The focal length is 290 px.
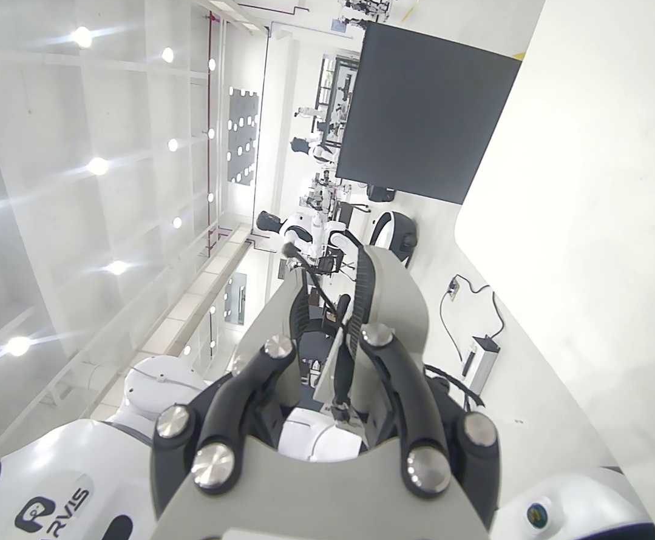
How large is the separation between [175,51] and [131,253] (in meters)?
3.771

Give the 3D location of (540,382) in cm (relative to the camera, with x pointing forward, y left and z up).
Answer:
(113.8, -84.0, -44.1)

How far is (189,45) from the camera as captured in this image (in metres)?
5.274

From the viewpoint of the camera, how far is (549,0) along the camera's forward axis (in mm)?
404

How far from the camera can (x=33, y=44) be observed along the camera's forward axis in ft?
9.537

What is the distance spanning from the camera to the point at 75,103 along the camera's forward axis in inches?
140.42

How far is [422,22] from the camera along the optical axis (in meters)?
3.838

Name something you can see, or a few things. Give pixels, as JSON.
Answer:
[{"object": "thin black zip tie", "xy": [322, 294]}]

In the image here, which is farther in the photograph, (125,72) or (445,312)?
(125,72)

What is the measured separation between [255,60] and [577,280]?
7524mm

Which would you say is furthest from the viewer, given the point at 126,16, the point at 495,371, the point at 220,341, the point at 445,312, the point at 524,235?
the point at 220,341

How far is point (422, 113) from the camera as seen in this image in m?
1.397

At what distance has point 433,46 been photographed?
1.235m

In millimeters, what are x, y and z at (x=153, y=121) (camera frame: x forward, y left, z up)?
(4903, 3027, 2637)

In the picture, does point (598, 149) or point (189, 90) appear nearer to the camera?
point (598, 149)

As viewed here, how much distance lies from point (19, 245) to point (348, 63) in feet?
15.066

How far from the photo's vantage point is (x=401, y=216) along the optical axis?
9.182 feet

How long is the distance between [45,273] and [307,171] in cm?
498.2
